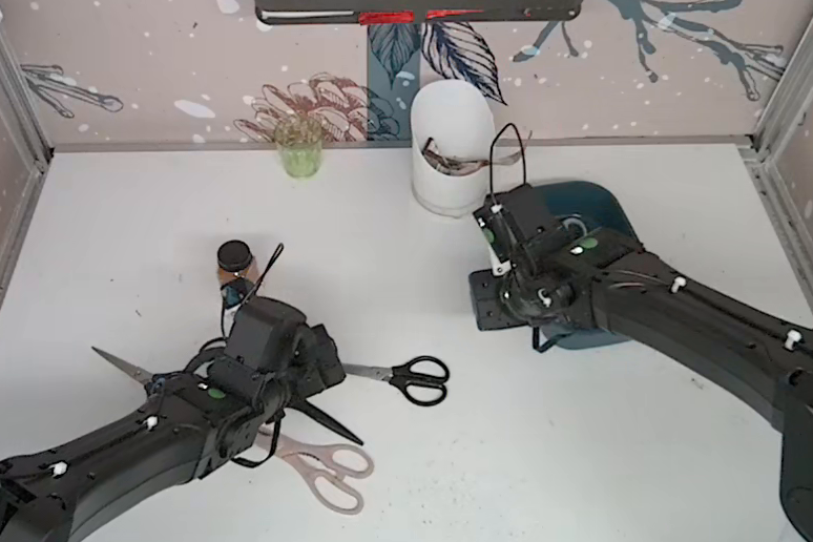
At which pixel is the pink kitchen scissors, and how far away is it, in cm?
(328, 471), 89.4 cm
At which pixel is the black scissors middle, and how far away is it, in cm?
(422, 377), 96.5 cm
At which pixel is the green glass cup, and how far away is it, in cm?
(299, 162), 114.7 cm
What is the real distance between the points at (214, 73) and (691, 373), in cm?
84.3
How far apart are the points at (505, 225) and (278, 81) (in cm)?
58.6
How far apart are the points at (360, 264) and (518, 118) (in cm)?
37.4
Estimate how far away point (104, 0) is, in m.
1.08
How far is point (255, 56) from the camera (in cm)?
116.1
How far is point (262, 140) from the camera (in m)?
1.28
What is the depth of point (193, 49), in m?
1.16
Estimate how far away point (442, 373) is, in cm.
96.8
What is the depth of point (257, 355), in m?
0.69
